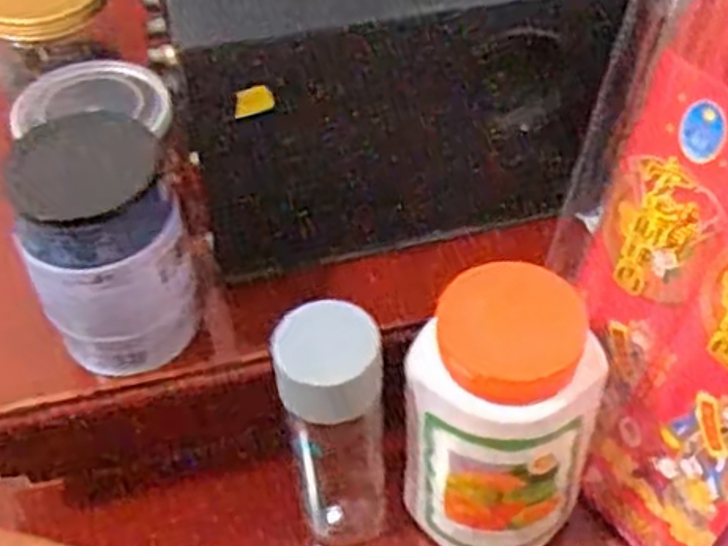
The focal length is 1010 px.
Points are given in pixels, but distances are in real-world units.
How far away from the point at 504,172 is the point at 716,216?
0.143 meters

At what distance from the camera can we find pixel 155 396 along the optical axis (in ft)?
1.945

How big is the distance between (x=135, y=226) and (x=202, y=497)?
236 millimetres

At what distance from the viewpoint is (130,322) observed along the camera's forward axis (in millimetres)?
538

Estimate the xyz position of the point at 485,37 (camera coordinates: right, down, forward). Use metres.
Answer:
(0.066, -0.128, 0.535)

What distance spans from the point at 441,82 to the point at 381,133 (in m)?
0.047

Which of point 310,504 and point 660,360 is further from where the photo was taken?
point 310,504

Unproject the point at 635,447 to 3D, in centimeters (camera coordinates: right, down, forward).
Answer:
(16.0, 10.2, 58.7)

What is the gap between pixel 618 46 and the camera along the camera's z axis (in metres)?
0.529

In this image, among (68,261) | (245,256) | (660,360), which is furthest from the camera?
(245,256)

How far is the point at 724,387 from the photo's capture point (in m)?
0.522

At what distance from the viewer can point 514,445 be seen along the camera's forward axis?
0.510 meters

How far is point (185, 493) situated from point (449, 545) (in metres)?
0.173

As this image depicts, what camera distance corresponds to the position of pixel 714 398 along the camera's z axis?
1.735ft

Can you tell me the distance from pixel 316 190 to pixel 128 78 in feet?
0.430

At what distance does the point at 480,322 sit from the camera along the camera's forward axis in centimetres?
50.8

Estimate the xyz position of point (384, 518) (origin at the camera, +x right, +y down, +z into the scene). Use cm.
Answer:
(1.4, 15.4, 64.5)

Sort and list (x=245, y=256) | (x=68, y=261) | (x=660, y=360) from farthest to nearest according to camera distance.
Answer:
1. (x=245, y=256)
2. (x=660, y=360)
3. (x=68, y=261)

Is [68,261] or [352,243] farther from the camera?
[352,243]

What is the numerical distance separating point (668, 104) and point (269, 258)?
0.257 meters

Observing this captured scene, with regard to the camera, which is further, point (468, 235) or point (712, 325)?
point (468, 235)

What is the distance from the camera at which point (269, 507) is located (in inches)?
26.28

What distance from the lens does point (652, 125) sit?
1.690 feet
